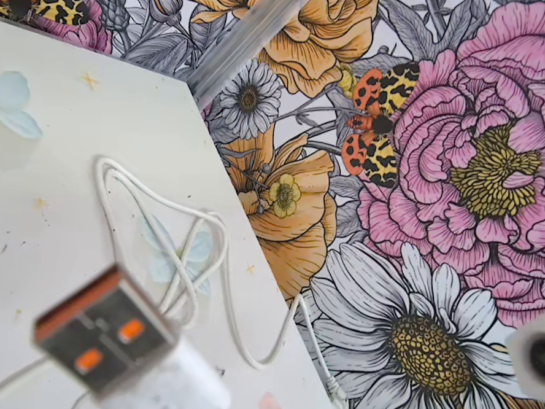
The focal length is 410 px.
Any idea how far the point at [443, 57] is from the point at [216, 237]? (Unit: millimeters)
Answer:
356 mm.
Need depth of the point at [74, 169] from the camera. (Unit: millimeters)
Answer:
416 mm.
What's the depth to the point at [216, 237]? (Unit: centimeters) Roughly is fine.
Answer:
54 cm.
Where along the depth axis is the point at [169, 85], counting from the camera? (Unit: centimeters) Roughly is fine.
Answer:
64 cm.
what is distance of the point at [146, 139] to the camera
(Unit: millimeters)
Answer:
531 mm.
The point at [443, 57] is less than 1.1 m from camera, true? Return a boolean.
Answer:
True
